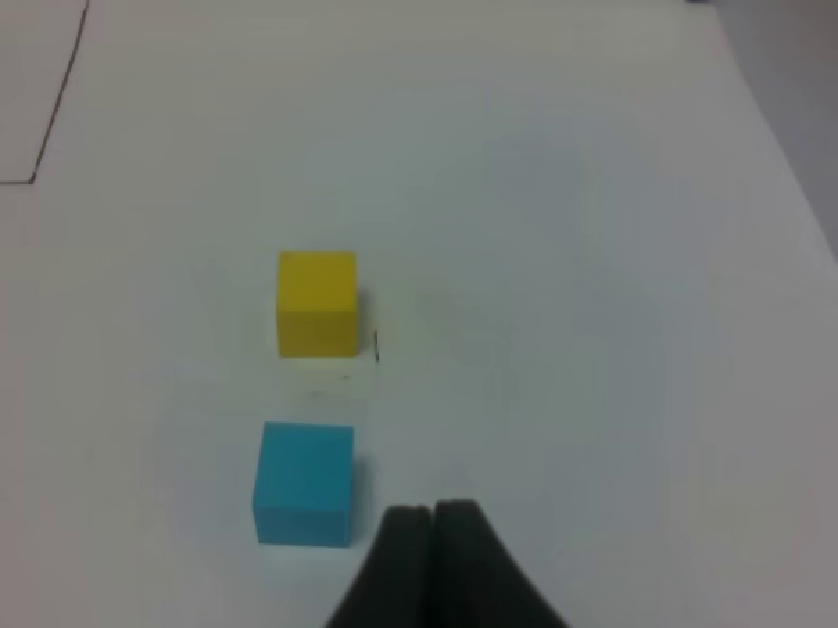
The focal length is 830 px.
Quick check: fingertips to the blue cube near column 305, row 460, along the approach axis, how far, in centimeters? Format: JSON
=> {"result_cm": 21.2}
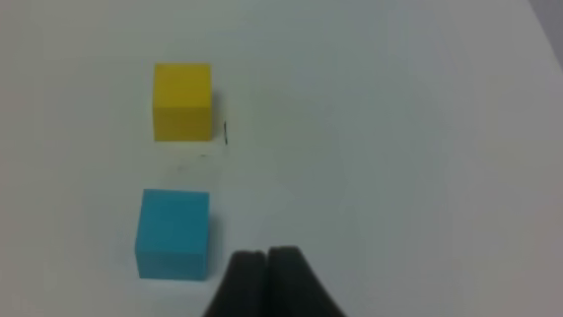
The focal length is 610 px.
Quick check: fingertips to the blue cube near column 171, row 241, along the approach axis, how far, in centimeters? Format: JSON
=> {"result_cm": 19.8}
